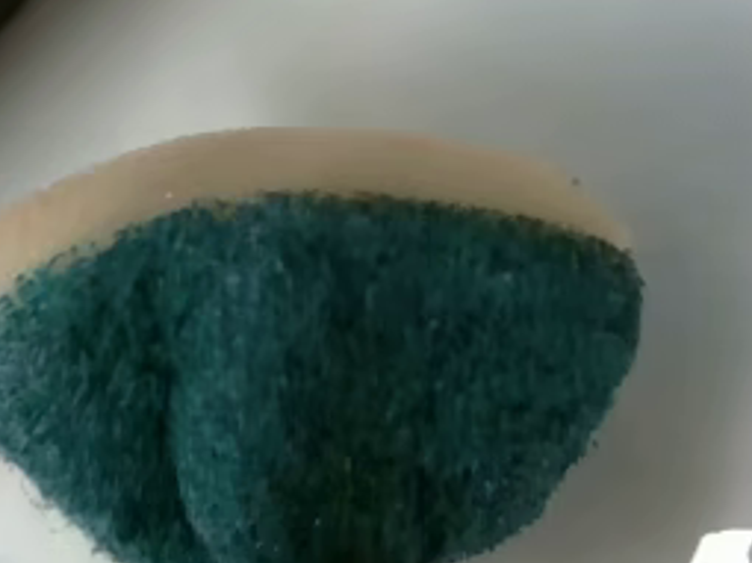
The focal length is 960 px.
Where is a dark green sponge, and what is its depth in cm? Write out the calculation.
Location: (293, 384)
Edge pixels: (107, 552), (453, 206)
Size in pixels = √((453 − 107)² + (552 − 206)²) = 489 px
Physical size ≈ 4.2 cm
Distance = focal length × physical size / size in pixels = 960 × 4.2 / 489 = 8.2 cm
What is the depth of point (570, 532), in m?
0.151
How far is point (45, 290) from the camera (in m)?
0.078
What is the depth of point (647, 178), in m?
0.131
